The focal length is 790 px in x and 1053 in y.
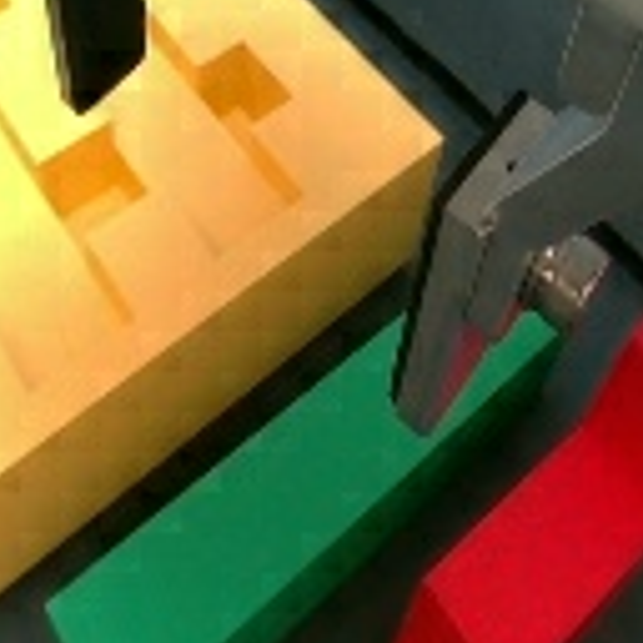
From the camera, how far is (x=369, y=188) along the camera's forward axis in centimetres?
29.1

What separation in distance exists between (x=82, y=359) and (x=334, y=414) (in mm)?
84

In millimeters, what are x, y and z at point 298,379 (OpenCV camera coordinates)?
(-9, 17, 312)

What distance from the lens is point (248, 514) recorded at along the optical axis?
24.1cm

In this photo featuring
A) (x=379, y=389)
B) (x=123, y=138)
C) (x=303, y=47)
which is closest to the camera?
(x=379, y=389)

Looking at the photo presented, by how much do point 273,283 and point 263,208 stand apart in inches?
1.21

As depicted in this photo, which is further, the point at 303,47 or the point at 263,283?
the point at 303,47

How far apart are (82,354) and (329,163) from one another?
0.345 ft

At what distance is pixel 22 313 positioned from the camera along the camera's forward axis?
25.5 centimetres

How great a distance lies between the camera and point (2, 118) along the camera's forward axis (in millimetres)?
289

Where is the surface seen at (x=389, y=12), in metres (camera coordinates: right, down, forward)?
(0.034, -0.119, 0.419)

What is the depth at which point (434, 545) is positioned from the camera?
0.287 metres

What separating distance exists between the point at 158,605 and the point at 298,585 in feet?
0.146

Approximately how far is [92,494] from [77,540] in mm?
17

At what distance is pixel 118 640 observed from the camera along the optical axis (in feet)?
0.706

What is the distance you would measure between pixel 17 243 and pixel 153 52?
0.095 m

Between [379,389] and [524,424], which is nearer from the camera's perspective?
[379,389]

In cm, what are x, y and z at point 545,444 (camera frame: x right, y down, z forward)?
(8.5, 3.6, 31.5)

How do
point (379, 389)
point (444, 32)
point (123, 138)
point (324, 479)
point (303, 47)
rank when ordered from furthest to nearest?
point (444, 32), point (303, 47), point (123, 138), point (379, 389), point (324, 479)

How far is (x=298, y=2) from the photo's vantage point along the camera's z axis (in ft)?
1.112

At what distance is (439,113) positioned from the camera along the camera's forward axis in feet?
1.313

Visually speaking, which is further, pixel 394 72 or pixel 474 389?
pixel 394 72

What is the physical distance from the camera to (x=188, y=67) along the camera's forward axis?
1.040 feet
